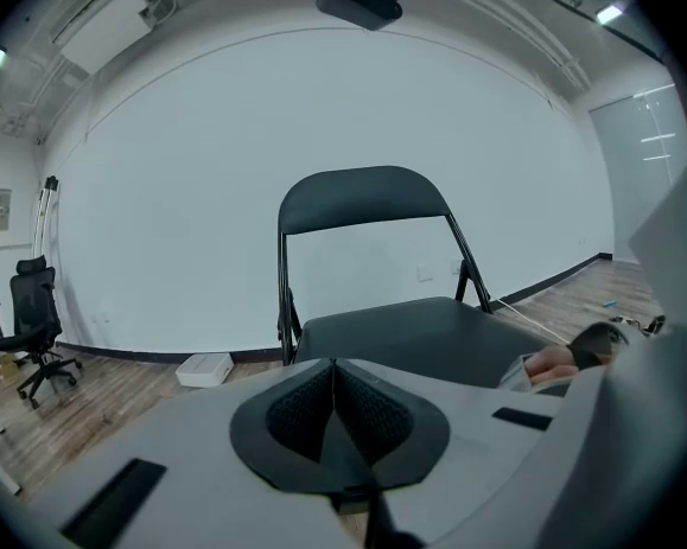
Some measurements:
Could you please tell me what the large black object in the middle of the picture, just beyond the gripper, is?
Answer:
It is a black folding chair with a padded seat and backrest.
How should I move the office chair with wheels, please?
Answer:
Roll it gently on its wheels.
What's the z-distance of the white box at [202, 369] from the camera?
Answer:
645 mm
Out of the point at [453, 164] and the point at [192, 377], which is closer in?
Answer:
The point at [192, 377]
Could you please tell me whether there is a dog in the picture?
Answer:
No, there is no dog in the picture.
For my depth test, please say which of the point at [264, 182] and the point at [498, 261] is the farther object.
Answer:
The point at [498, 261]
